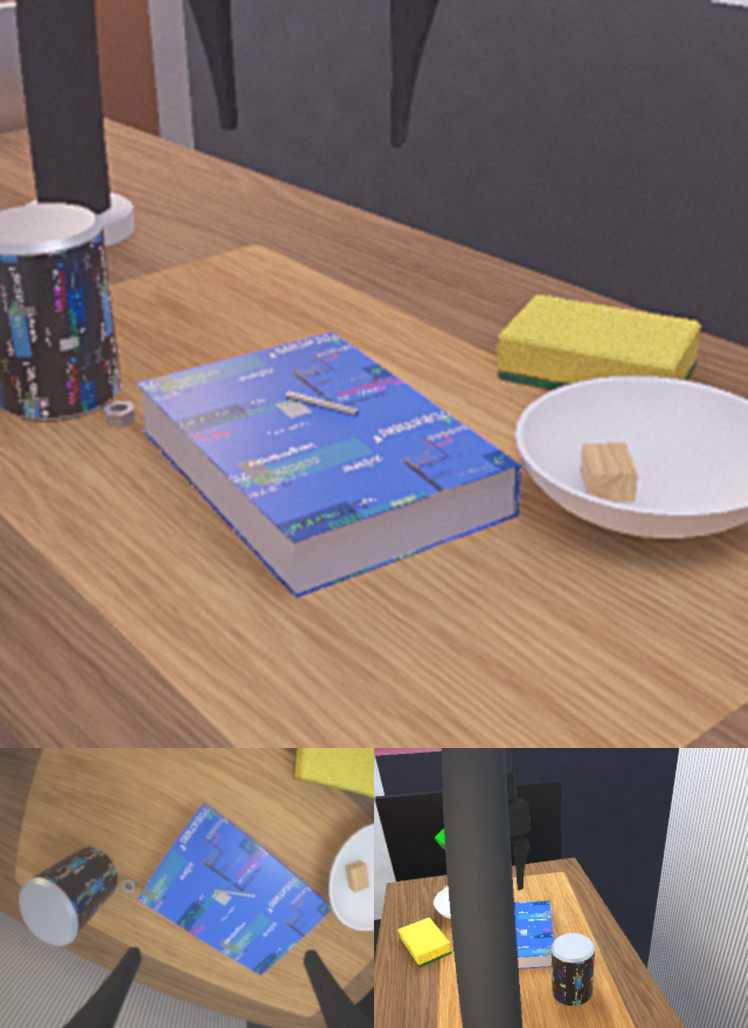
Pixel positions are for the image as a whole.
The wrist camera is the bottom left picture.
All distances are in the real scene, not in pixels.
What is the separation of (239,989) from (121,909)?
0.217 metres

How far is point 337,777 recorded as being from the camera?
19.3 centimetres

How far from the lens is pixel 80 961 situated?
2.316 feet

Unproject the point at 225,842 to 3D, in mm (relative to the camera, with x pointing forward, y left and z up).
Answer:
(239, -37, 45)

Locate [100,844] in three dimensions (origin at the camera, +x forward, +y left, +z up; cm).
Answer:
(29.1, 10.7, 5.4)

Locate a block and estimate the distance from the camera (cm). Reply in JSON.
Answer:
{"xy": [357, 875], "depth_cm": 23.8}

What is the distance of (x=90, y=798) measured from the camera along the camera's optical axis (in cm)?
26.9

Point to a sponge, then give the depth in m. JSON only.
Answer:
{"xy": [342, 757], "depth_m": 0.184}

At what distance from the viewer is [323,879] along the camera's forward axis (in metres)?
0.268

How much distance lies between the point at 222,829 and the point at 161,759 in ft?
0.344

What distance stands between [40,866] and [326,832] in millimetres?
380

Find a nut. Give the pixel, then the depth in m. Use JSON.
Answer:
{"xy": [129, 888], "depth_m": 0.305}

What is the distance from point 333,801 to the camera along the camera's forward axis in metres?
0.230

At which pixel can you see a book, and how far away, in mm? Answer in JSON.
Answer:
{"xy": [226, 914], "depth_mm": 271}

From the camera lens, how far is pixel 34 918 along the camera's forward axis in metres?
0.212

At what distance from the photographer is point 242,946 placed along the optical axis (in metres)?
0.285

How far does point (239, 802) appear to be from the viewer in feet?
0.820

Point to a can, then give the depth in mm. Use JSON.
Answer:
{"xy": [67, 895], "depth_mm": 202}
